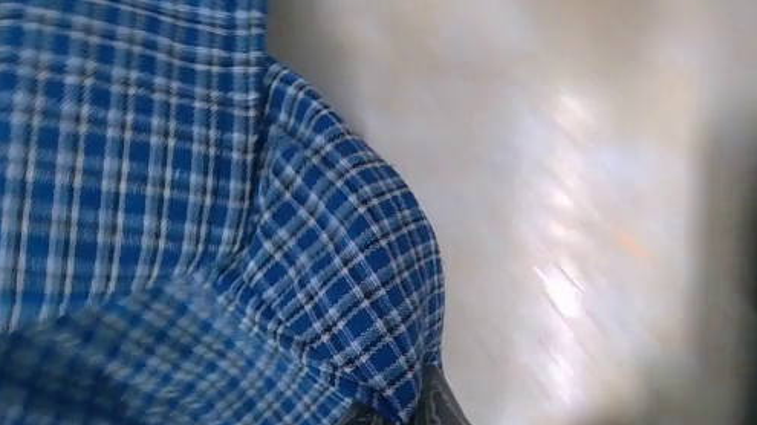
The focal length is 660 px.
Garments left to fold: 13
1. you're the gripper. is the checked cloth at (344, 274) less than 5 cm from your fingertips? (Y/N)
Y
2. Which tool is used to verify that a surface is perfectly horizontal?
A spirit level
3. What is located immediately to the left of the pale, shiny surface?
A blue and white checked fabric is immediately to the left of the pale surface.
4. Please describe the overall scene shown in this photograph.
A piece of blue and white checked fabric, with visible folds and a seam, fills the left side of the view. To its right is a pale, blurred surface with bright reflections. A small part of a dark object, possibly the gripper, is visible at the bottom edge.
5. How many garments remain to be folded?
13 garments
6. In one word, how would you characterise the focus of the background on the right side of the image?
Blurry
